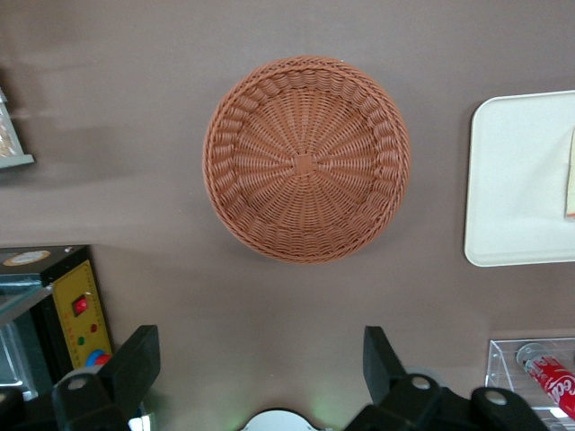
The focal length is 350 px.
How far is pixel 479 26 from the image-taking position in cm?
48.1

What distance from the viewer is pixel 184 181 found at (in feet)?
1.854

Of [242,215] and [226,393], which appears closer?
[242,215]

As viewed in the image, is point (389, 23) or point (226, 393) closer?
point (389, 23)

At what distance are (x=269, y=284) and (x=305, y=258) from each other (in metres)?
0.111

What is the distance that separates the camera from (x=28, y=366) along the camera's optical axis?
499 millimetres

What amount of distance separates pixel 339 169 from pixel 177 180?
0.853 ft

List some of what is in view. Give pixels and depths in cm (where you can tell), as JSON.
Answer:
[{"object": "black box", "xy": [76, 310], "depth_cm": 55.4}, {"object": "sandwich", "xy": [570, 175]}, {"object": "tray", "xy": [512, 180], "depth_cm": 53.6}, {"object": "empty basket", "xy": [305, 159], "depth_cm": 53.1}]

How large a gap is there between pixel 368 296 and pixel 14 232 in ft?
2.062

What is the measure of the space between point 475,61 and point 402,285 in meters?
0.363

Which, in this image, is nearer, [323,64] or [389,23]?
[323,64]

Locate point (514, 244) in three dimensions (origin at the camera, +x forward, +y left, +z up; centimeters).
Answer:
(56.5, -36.6, -4.0)

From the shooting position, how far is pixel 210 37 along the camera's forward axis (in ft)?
1.646

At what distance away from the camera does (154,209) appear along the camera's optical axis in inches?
22.87

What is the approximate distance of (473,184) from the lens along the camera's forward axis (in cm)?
54.0

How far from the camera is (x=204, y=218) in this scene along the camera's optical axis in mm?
581

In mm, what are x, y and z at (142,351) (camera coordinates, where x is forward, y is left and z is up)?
(132, 56, -50)

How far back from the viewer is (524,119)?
510mm
